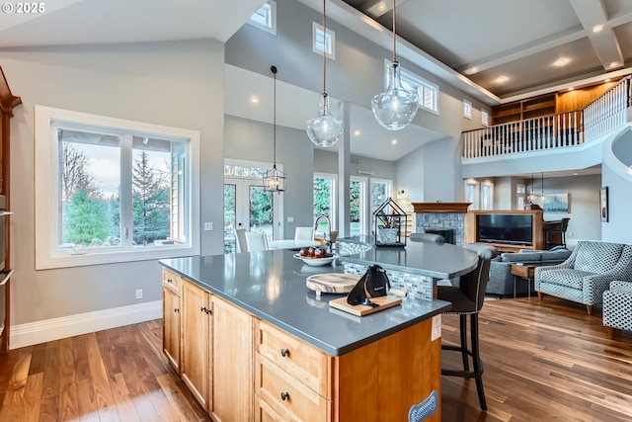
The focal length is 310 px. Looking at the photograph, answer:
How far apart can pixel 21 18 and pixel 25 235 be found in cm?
188

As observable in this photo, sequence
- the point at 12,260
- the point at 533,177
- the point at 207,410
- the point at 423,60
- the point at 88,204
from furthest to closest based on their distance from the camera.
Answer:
1. the point at 533,177
2. the point at 423,60
3. the point at 88,204
4. the point at 12,260
5. the point at 207,410

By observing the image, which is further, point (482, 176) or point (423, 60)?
point (482, 176)

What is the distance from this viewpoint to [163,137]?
3717 millimetres

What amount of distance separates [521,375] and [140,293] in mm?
3853

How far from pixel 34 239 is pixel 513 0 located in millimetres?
8380

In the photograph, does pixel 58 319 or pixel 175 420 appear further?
pixel 58 319

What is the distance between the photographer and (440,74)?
27.4 feet

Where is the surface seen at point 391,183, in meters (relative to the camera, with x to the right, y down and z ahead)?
(2.59, -0.95, 10.55)

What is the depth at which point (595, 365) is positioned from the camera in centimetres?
261

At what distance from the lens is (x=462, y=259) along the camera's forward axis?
5.98 ft

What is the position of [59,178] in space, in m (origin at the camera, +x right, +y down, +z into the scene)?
(-2.71, -0.34, 3.25)

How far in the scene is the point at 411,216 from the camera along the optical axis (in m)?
9.74

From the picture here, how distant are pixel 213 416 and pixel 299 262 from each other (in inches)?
46.7

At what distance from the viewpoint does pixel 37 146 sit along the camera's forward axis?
116 inches

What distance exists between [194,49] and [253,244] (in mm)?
2829

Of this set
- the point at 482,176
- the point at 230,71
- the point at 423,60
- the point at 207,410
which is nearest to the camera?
the point at 207,410

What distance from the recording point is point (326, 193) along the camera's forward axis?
8.85 metres

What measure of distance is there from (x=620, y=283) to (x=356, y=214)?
21.9 ft

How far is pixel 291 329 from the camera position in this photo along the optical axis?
1.14 metres

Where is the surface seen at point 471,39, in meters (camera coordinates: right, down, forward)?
(3.75, -4.14, 7.39)

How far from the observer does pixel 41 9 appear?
254cm
